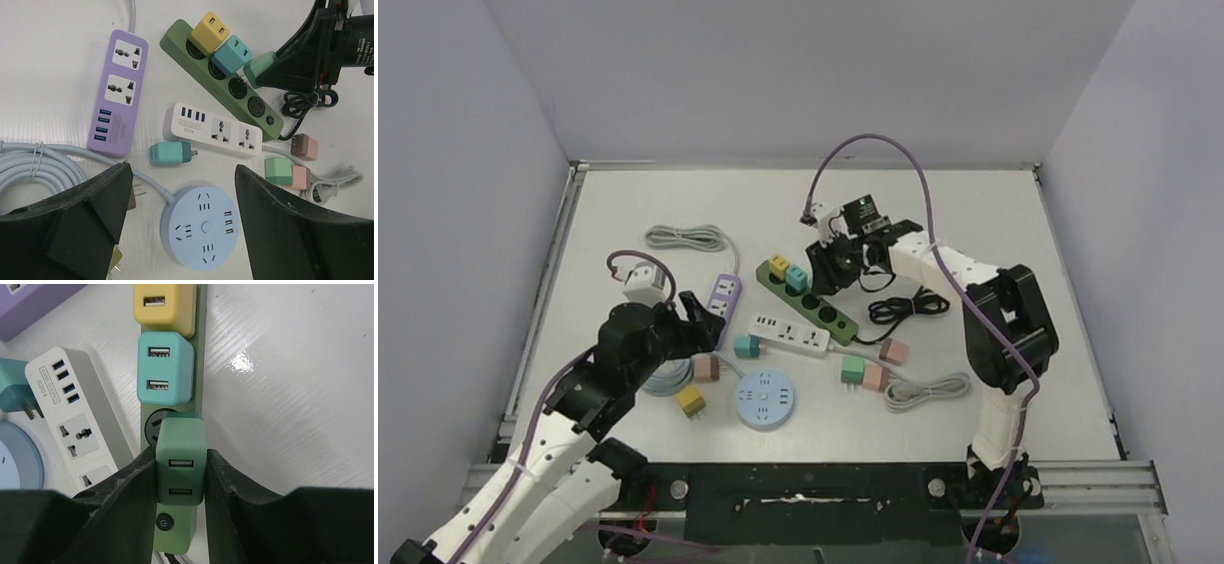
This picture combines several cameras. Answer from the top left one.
Question: Give the depth of the round blue socket at pixel x=199, y=225 relative to the camera. Answer in a sentence.
Answer: The round blue socket at pixel x=199, y=225 sits about 296 mm away.

Question: which is deeper the white strip at pixel x=213, y=128 or the purple strip at pixel x=116, y=92
Answer in a sentence.
Answer: The white strip is farther.

Question: Now determine: the surface at x=201, y=206 or the surface at x=344, y=38, which is farther from the camera? Answer in a sentence.
Answer: It's the surface at x=201, y=206.

Question: Camera-to-surface at x=257, y=140 range? Tell me briefly.
Answer: 362 mm.

Question: I want to know how far the surface at x=95, y=232 is from the camera. Answer in a sentence.
Answer: It's about 94 mm away.

Question: Say the depth of the surface at x=103, y=66. Answer in a sentence.
Answer: The camera is 277 mm from the surface at x=103, y=66.

